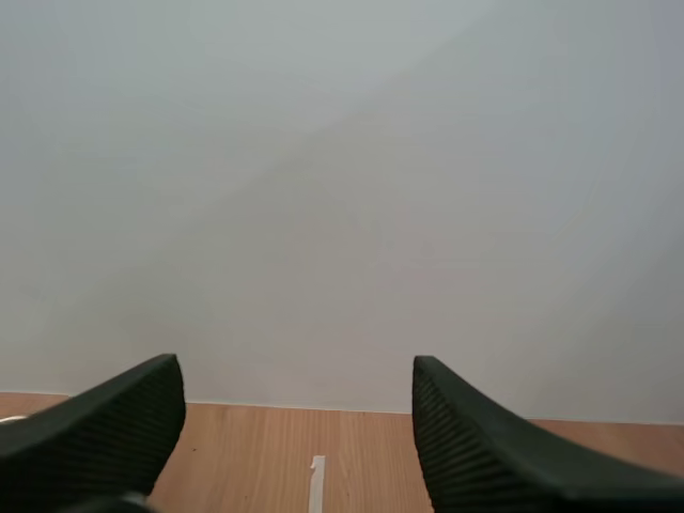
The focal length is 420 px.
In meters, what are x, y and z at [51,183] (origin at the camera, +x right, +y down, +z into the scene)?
(-0.241, -0.064, 0.337)

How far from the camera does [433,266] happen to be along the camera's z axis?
0.377 metres

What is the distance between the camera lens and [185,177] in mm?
335

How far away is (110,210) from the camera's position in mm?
350

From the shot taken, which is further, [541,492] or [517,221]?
[517,221]

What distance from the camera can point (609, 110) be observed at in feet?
1.007

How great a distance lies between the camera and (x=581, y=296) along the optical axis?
395 mm

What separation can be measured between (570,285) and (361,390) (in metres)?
0.239

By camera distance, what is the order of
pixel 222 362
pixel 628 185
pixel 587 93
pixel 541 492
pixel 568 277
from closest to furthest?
1. pixel 541 492
2. pixel 587 93
3. pixel 628 185
4. pixel 568 277
5. pixel 222 362

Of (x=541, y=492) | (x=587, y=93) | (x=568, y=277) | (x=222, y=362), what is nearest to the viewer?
(x=541, y=492)

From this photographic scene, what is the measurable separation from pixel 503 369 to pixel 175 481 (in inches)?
13.71

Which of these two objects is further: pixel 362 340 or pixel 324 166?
pixel 362 340

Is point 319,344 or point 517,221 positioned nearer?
point 517,221

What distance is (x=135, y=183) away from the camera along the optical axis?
1.109ft

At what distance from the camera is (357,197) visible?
34.3cm

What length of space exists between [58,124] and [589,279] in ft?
1.540

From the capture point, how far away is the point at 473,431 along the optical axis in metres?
0.073

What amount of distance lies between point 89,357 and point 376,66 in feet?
1.343

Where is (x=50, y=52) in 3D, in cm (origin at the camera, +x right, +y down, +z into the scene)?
(-20.6, -14.6, 28.8)

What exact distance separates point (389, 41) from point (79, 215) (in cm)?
29.1

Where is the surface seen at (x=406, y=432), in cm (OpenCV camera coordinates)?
(6.8, 18.9, 45.4)

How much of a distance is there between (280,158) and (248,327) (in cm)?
17.8

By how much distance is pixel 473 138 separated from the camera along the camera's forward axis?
318mm
